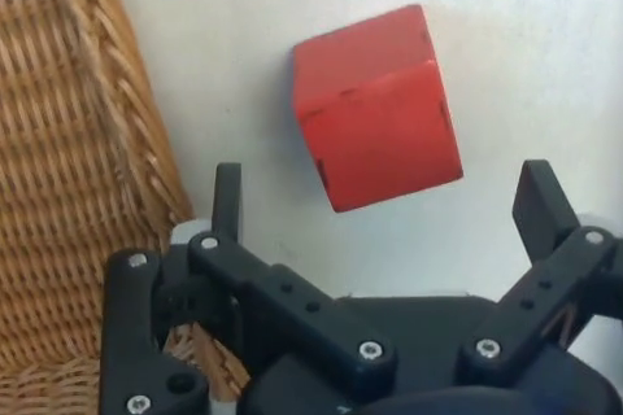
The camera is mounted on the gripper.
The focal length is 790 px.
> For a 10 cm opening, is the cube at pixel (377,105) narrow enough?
yes
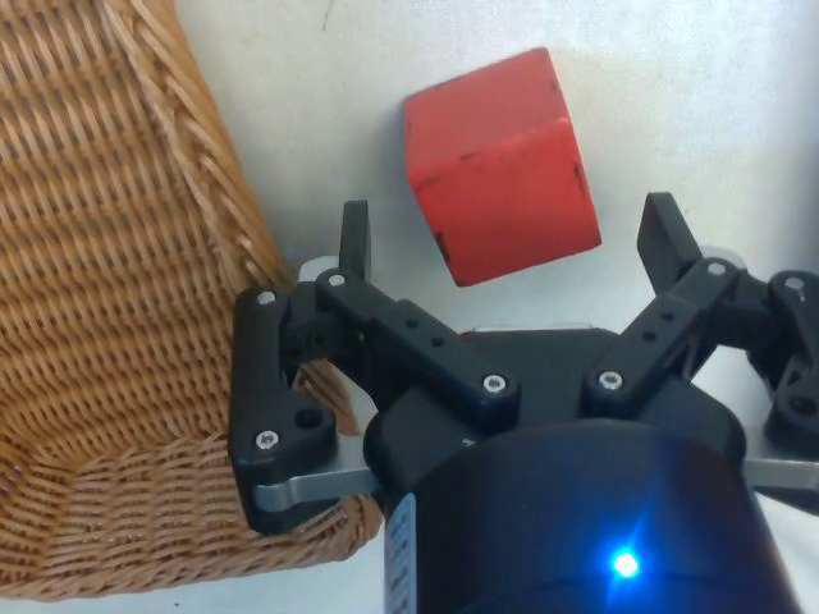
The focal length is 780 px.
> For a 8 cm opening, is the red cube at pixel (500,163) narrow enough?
yes
